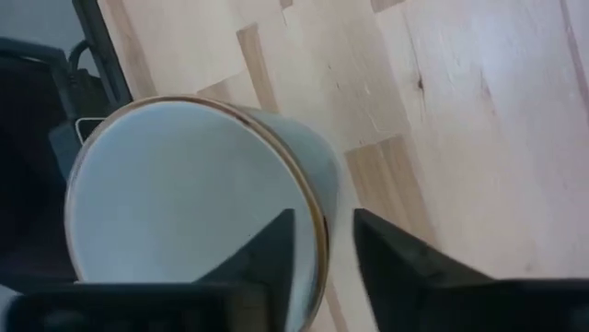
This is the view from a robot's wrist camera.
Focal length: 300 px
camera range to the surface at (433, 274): 6.0 centimeters
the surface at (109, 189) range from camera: 10.8 centimeters
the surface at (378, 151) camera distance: 19.0 centimeters
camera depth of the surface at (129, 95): 23.1 centimeters
